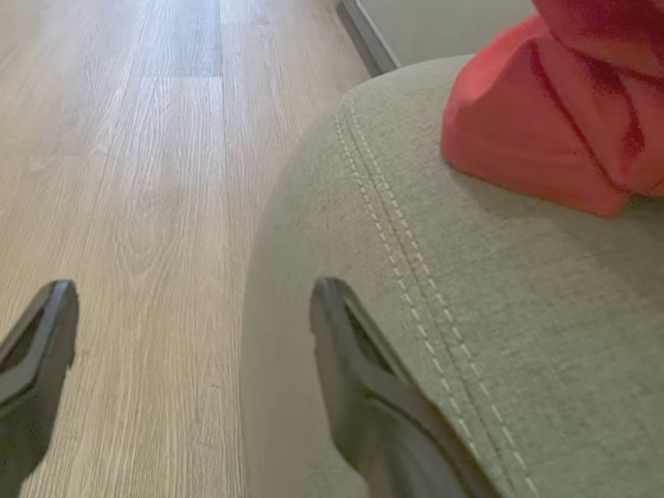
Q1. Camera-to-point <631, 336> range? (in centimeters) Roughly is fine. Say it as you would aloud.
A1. Seventeen centimetres.

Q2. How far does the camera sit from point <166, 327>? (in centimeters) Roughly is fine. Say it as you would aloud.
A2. Sixty-one centimetres.

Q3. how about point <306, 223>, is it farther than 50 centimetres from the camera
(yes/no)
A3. No.

